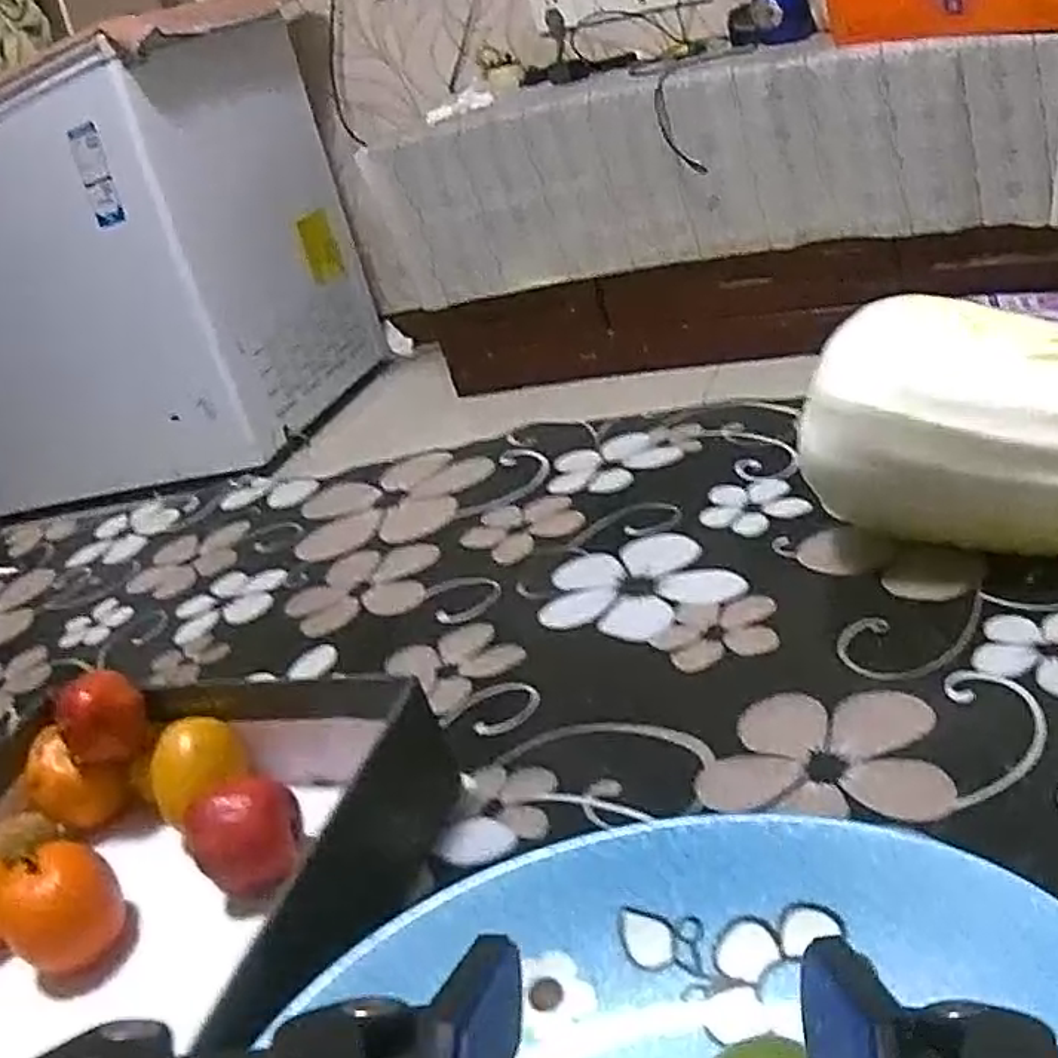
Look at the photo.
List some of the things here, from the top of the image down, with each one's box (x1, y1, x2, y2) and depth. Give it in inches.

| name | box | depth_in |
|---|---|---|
| red fruit | [53, 669, 150, 766] | 13.1 |
| orange fruit | [148, 717, 249, 827] | 12.9 |
| orange fruit | [22, 726, 131, 832] | 13.6 |
| red fruit | [181, 776, 301, 898] | 11.8 |

